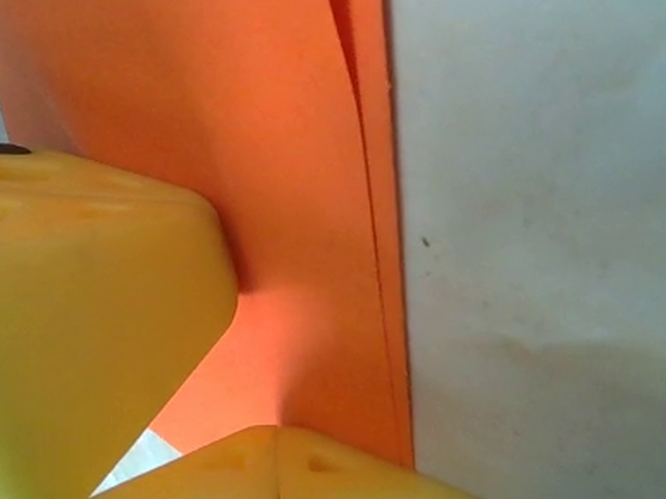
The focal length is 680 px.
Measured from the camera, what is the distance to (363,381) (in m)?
0.077

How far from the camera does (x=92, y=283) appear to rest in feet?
0.220

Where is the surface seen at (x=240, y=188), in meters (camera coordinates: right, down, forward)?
(-0.011, -0.007, 0.077)

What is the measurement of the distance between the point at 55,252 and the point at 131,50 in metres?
0.029

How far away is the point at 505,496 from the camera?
69mm

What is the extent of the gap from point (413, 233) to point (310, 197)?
1.2cm

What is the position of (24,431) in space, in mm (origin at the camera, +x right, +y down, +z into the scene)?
(-29, 17, 63)

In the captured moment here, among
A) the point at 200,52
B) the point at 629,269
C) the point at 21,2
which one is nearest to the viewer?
the point at 629,269

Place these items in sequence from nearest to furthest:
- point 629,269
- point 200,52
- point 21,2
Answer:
point 629,269
point 200,52
point 21,2

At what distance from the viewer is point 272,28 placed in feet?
0.206

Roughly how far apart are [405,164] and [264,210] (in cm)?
2.1

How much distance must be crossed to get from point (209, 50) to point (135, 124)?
0.066ft

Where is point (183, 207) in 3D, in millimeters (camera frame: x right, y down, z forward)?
(-17, -5, 76)

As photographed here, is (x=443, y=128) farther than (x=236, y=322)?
No

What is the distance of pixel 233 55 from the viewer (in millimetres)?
68

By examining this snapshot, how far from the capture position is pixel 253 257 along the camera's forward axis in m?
0.081

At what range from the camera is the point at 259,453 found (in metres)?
0.082

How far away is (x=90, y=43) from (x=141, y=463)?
9.2 cm

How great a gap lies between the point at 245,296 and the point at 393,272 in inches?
1.04

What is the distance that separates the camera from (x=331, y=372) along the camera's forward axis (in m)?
0.080

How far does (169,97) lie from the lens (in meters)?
0.078

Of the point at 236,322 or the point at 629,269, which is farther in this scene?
the point at 236,322

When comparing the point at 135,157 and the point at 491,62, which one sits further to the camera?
the point at 135,157
